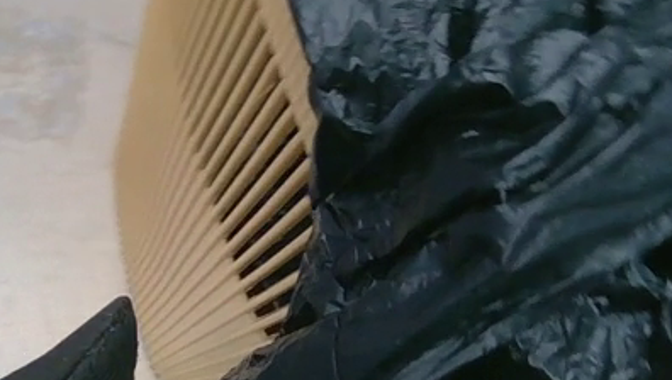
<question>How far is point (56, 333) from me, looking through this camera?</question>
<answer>Somewhere near 36.4 cm.</answer>
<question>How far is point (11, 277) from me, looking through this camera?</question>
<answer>Somewhere near 36.2 cm.</answer>
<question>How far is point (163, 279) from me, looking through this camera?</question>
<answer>Somewhere near 31.5 cm.</answer>
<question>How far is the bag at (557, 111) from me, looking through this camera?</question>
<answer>Somewhere near 13.1 cm.</answer>
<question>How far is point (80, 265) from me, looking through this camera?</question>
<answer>Somewhere near 37.9 cm.</answer>
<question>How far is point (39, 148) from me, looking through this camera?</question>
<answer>Somewhere near 38.9 cm.</answer>
